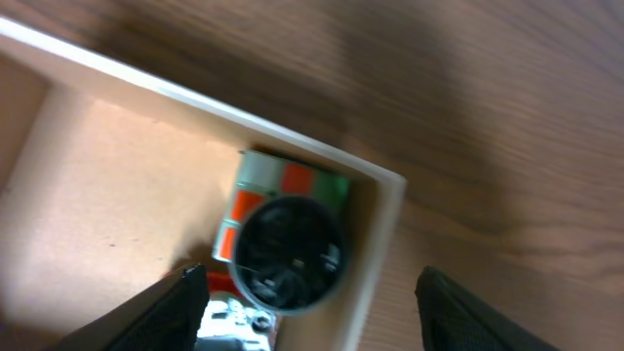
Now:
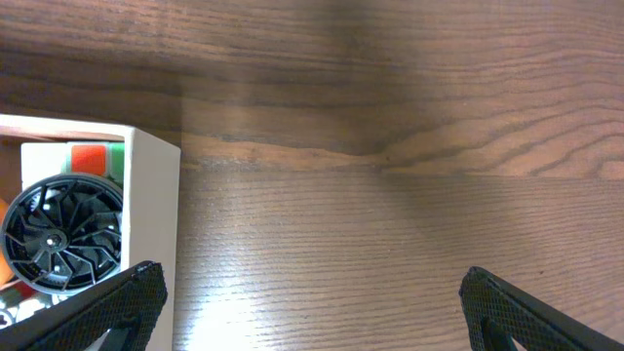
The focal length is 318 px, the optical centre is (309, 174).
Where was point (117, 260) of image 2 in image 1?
[323, 291]
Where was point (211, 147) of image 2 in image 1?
hidden
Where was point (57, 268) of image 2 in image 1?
[271, 283]
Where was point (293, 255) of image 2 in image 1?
[397, 310]
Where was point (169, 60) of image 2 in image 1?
[342, 96]
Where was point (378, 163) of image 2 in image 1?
[491, 243]
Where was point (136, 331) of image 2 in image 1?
on the gripper
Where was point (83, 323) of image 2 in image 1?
on the gripper
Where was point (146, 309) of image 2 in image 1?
on the gripper
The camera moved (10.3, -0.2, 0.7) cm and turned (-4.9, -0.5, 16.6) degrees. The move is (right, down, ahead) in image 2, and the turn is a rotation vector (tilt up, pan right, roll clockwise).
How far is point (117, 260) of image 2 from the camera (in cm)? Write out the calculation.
In image 1: (323, 291)
Lens distortion: small
Without the rotation = (323, 291) rotated by (4.9, 0.5, -16.6) degrees = (354, 252)
Parallax in x = 354 − 117 = 237 px
Pixels from centre = 354 − 309 = 45 px
Depth = (focal length × move right − pixels from centre × move ahead) / parallax = (318 × 10.3 − 45 × 0.7) / 237 = (3275.4 − 31.5) / 237 = 3243.9 / 237 = 13.7 cm
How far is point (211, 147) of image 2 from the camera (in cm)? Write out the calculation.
In image 1: hidden, so can't triangulate
Estimated depth ≈ 22.3 cm
